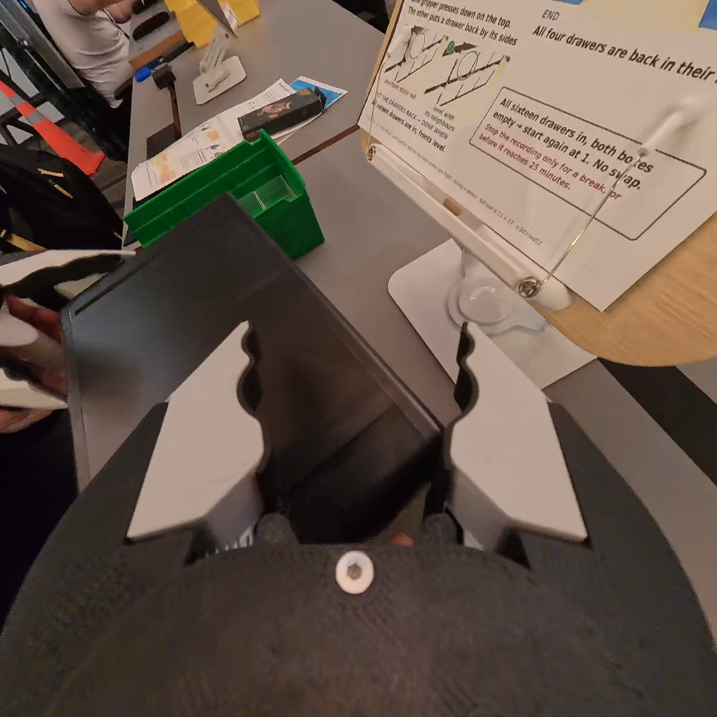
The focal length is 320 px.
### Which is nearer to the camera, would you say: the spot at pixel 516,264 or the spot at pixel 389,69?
spot at pixel 516,264

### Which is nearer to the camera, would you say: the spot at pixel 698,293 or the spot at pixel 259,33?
spot at pixel 698,293

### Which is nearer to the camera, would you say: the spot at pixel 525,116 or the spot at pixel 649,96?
spot at pixel 649,96

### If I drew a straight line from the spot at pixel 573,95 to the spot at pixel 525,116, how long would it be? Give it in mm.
25

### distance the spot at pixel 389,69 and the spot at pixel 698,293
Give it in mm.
288

